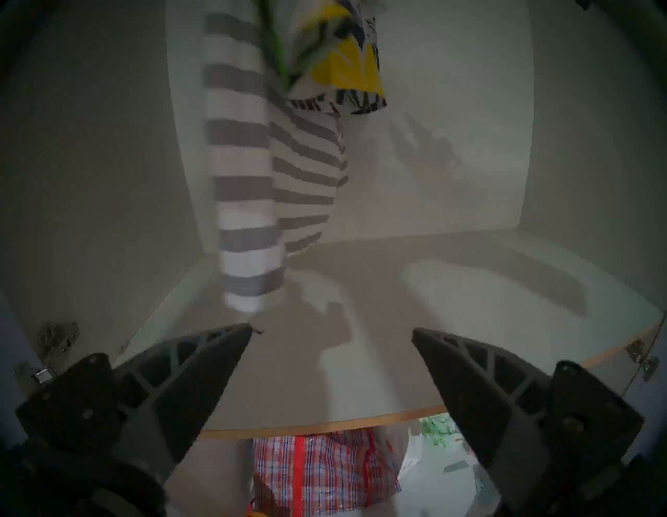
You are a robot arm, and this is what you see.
Question: Say whether pixel (x=216, y=246) is located less than 20 in from the camera that shot this.
Answer: No.

Question: Say whether pixel (x=515, y=86) is located less than 10 in from the camera that shot this.
Answer: No.

Question: Say whether pixel (x=115, y=277) is located less than 30 in from the camera that shot this.
Answer: Yes.

Question: Say whether pixel (x=428, y=178) is located less than 16 in from the camera that shot this.
Answer: No.

Question: Say whether pixel (x=367, y=461) is located less than 21 in from the camera that shot this.
Answer: No.

Question: Say whether pixel (x=360, y=492) is located less than 10 in from the camera that shot this.
Answer: No.

